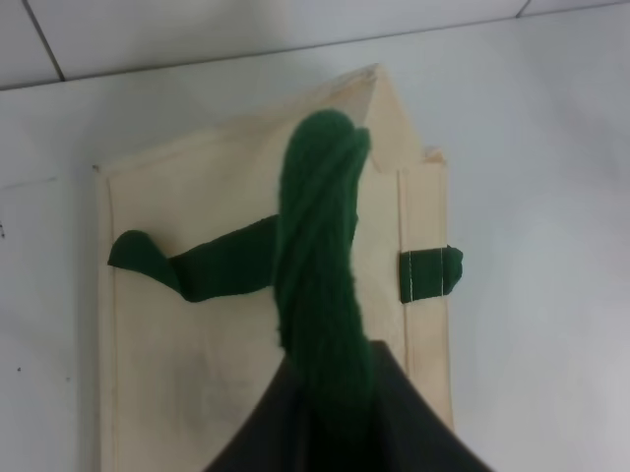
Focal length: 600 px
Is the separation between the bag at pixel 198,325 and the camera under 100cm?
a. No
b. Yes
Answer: b
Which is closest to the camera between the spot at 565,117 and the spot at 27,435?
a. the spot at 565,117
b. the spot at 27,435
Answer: b
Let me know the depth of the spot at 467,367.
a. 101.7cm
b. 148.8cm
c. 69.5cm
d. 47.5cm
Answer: d
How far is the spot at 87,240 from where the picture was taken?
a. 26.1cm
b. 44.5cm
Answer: b
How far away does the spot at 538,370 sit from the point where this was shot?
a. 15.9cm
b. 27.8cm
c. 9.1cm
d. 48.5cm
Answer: d
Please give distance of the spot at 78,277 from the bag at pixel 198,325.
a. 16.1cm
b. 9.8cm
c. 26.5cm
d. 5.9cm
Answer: b
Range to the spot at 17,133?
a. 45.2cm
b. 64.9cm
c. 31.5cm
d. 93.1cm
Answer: a
